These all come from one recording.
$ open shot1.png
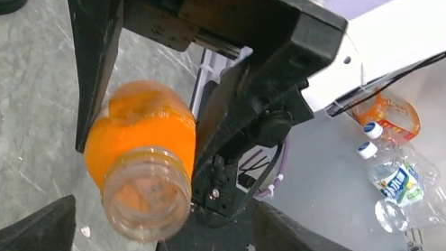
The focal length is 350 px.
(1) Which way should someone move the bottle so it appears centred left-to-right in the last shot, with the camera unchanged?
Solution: Right.
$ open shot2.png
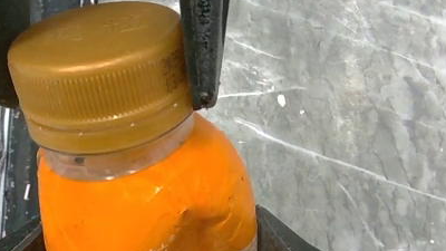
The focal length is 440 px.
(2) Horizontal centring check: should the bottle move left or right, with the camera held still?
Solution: Right.
